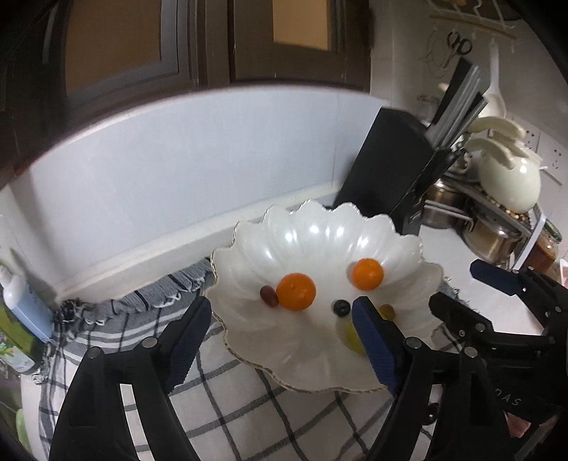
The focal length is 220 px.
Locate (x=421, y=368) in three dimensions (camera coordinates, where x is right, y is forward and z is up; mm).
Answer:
(48, 54, -44)

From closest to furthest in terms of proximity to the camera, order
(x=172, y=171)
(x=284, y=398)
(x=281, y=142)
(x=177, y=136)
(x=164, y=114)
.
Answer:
(x=284, y=398) → (x=164, y=114) → (x=177, y=136) → (x=172, y=171) → (x=281, y=142)

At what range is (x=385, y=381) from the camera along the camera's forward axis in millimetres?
65

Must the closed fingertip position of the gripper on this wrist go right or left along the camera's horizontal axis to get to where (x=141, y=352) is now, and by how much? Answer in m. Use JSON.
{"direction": "left", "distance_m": 0.054}

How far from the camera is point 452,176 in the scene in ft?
1.032

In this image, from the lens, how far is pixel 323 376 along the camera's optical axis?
0.567 feet

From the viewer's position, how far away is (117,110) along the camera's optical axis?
0.216m

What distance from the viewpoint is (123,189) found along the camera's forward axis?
227 millimetres

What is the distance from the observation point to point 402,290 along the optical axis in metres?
0.257

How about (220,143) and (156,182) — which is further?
(220,143)

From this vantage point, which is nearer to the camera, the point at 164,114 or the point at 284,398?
the point at 284,398

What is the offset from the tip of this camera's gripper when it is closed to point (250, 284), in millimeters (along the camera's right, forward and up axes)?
(-40, 147, -22)

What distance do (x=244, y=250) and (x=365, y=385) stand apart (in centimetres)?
21.8

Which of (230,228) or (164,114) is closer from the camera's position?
(164,114)

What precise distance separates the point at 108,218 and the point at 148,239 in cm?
7.2

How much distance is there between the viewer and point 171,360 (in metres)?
0.066

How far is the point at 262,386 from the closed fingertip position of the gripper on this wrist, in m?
0.135

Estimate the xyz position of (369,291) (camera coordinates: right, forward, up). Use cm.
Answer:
(12.0, 27.6, -6.9)

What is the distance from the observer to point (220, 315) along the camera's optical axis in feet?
0.646

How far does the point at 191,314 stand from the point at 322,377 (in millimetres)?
144

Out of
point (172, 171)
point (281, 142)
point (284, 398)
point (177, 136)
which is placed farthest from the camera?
point (281, 142)

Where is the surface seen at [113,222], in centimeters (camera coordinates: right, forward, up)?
(-23.6, 23.9, 2.6)

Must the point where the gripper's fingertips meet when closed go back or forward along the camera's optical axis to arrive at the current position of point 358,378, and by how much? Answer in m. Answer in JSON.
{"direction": "forward", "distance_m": 0.029}

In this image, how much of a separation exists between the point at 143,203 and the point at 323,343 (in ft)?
0.961

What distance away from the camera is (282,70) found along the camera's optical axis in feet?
0.995

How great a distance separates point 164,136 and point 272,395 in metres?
0.325

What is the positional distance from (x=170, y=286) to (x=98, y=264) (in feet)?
0.424
